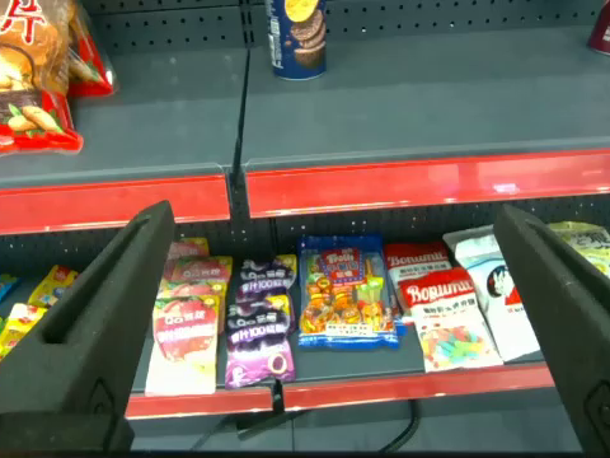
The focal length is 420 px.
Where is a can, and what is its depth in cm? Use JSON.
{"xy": [308, 37], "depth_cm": 45.5}
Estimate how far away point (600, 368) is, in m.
0.083
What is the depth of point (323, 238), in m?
0.815
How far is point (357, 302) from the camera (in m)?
0.718
